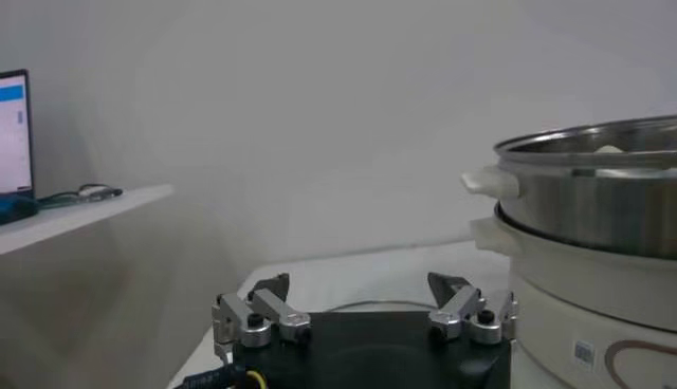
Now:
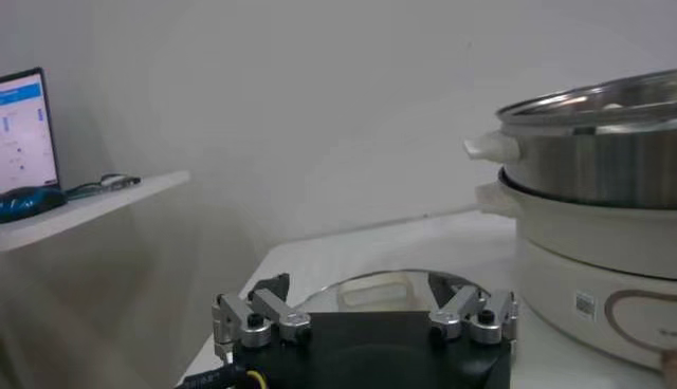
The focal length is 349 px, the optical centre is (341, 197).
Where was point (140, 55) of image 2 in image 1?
[133, 64]
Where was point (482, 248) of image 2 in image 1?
[472, 282]
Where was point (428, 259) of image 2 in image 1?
[417, 290]
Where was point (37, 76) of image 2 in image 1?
[21, 78]
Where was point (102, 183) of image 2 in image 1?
[80, 193]
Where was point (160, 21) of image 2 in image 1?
[156, 32]
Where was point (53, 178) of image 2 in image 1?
[27, 184]
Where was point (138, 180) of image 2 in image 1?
[119, 192]
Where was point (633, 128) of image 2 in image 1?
[633, 174]
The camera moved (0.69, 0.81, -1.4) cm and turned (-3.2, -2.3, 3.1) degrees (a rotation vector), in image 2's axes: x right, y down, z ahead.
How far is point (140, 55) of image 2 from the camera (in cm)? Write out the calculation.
In image 1: (133, 64)
Lens distortion: small
Without the rotation = (133, 64) rotated by (3.2, 2.3, -3.1) degrees = (140, 56)
Shift in y = 56 - 55 = 1 px, too small to triangulate
Depth by eye: about 70.9 cm
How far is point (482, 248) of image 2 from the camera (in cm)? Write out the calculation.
In image 1: (472, 282)
Lens distortion: small
Without the rotation = (472, 282) rotated by (3.2, 2.3, -3.1) degrees = (491, 255)
Shift in x = 491 - 482 = 9 px, too small to triangulate
Depth by eye: about 55.3 cm
